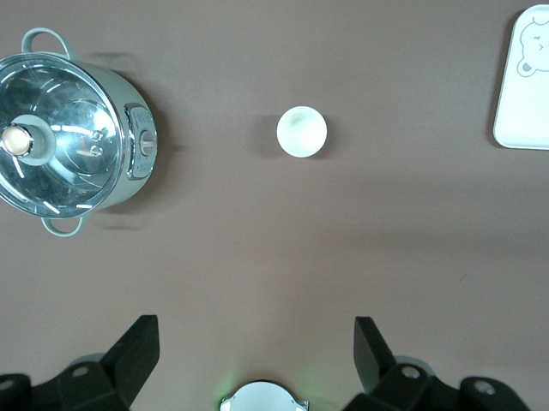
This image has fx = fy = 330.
Query: How far from the camera would you say the spot at [136, 360] is? Report lengths in m. No need to be exact.
Result: 0.13 m from the camera.
Query: Tell me how far into the scene the spot at [164, 137] sits, measured from the camera. Report lengths in m. No need to be exact.
Result: I'd say 0.61 m.
Query: Can you tell if the spot at [214, 378] is closer to the camera than the spot at [136, 97]? True or false?
Result: false
Query: What's the range from the camera to the spot at [303, 62]? Report lengths in m. No need to be exact.
Result: Estimated at 0.57 m.
Query: I'd like to know the distance between the spot at [136, 97] and the spot at [413, 267]. Report lengths in m. No need to be exact.
Result: About 0.59 m, straight-line.
Query: How far away from the viewer does the spot at [10, 261] sit? Report lengths in m. No need to be exact.
Result: The camera is 0.69 m from the spot at [10, 261].
Query: Checking: how far is the spot at [413, 267] from my camera right now? Report lengths in m. No need to be exact.
Result: Around 0.64 m.
Query: I want to know how far the spot at [10, 261] is from the spot at [136, 360]. Report lengths in m. No need to be exact.
Result: About 0.75 m.
